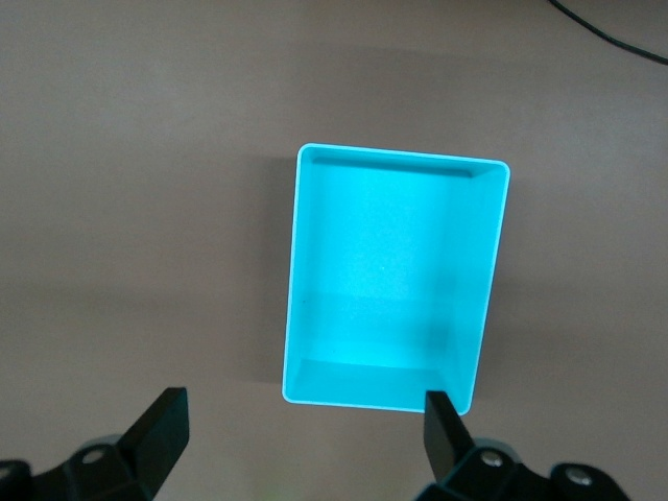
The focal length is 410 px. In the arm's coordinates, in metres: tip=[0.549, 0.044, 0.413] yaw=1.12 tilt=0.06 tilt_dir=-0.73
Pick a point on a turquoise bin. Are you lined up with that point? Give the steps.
Turquoise bin: at (398, 229)
Spot straight below the gripper: (330, 244)
Error right in the image ≈ 0.096 m
Error up in the image ≈ 0.022 m
Image right, in the arm's axes = (cos(yaw), sin(yaw)) = (cos(1.12), sin(1.12)) = (0.436, 0.900)
Image up, in the arm's axes = (-sin(yaw), cos(yaw)) = (-0.900, 0.436)
Move = error right · image right + error up · image up = 0.096 · (0.436, 0.900) + 0.022 · (-0.900, 0.436) = (0.022, 0.096) m
New position = tip + move = (0.549, 0.044) + (0.022, 0.096) = (0.571, 0.140) m
Length of the move = √(0.022² + 0.096²) = 0.098 m
Lined up (within 0.02 m)? 0.098 ≥ 0.02, so no
